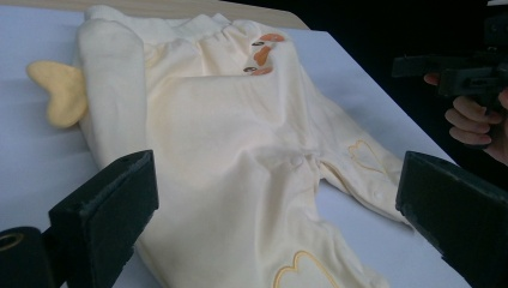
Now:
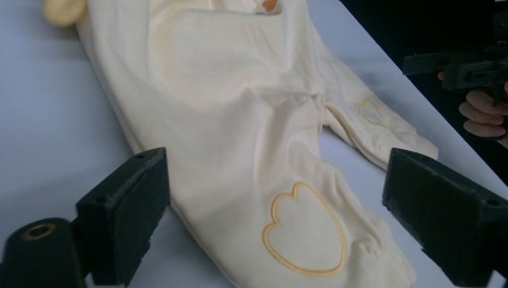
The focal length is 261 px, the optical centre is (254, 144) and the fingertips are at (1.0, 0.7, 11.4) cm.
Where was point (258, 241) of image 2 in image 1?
out of view
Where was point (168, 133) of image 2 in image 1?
[164, 221]
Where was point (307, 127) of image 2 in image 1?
[303, 191]
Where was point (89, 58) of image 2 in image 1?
[90, 149]
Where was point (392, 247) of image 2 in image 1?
out of view
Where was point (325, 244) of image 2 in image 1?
out of view
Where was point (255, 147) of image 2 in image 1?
[255, 220]
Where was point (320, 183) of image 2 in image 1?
[320, 248]
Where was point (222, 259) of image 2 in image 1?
out of view
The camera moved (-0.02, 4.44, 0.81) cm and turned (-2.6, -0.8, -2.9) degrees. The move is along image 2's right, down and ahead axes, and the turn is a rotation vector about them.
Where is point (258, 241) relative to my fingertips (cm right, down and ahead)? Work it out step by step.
Same point in image 1: out of view, so can't triangulate
Depth by eye ≈ 14.0 cm
Right of the camera = (x - centre x) × depth / focal length = (258 - 254) × 14.0 / 261 = 0.2 cm
Down from the camera = (y - centre y) × depth / focal length = (241 - 144) × 14.0 / 261 = 5.2 cm
From the fingertips = (right, down, depth) - fingertips = (0.2, 5.2, 14.0) - (1.0, 0.7, 11.4) = (-0.8, 4.5, 2.6) cm
Between the fingers? no
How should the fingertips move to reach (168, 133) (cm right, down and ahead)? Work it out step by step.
Same point in image 1: (164, 221)
Lens distortion: small
Without the rotation = (164, 221) rotated by (2.6, 0.8, 2.9) degrees = (166, 204)
Disparity in y = 204 - 133 = 71 px
Pixels from centre = 204 - 144 = 60 px
Depth = (focal length × move down - pixels from centre × move ahead) / disparity = (261 × 4.44 - 60 × 0.81) / 71 = (1158.84 - 48.6) / 71 = 1110.24 / 71 = 15.6 cm
Right of the camera = (x - centre x) × depth / focal length = (168 - 254) × 15.6 / 261 = -5.1 cm
Down from the camera = (y - centre y) × depth / focal length = (133 - 144) × 15.6 / 261 = -0.7 cm
From the fingertips = (right, down, depth) - fingertips = (-5.1, -0.7, 15.6) - (1.0, 0.7, 11.4) = (-6.1, -1.4, 4.2) cm
Between the fingers? no
